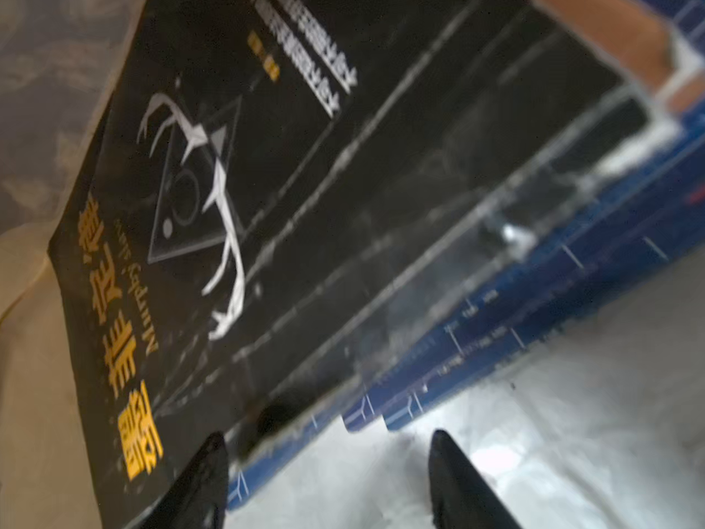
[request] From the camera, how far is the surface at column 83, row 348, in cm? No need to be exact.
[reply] roughly 16 centimeters
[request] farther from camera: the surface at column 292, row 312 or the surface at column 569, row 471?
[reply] the surface at column 569, row 471
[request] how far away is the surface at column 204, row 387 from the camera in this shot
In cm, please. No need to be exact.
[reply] roughly 11 centimeters
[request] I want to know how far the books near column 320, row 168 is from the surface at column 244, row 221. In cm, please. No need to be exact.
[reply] roughly 3 centimeters
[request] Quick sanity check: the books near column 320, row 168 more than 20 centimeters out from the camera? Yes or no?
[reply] no
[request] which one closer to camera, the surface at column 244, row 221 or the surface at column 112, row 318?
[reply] the surface at column 244, row 221
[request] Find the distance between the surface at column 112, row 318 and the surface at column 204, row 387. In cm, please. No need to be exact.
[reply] roughly 6 centimeters
